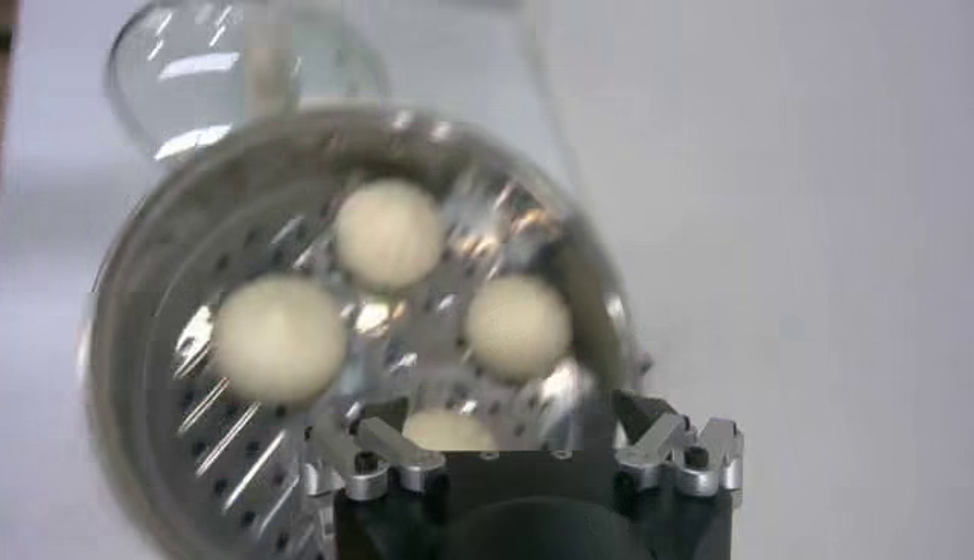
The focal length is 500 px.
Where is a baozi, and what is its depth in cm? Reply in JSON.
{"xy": [391, 233], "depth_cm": 32.6}
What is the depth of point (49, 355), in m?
0.396
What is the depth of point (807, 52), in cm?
66.9
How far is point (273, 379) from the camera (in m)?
0.276
